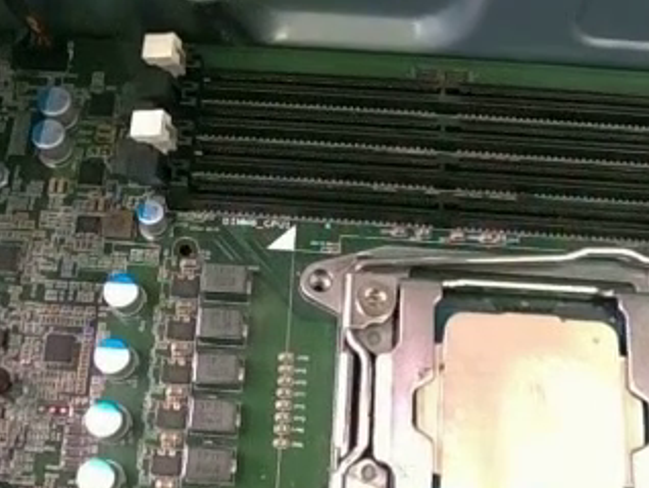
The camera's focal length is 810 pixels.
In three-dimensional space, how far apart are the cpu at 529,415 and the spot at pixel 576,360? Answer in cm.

1.7 centimeters.

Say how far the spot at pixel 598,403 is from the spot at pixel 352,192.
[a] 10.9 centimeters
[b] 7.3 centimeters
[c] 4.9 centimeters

[b] 7.3 centimeters

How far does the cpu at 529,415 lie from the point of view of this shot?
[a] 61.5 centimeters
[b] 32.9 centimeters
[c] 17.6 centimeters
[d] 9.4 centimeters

[c] 17.6 centimeters

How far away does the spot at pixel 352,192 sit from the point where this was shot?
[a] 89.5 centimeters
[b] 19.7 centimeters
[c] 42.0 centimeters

[b] 19.7 centimeters

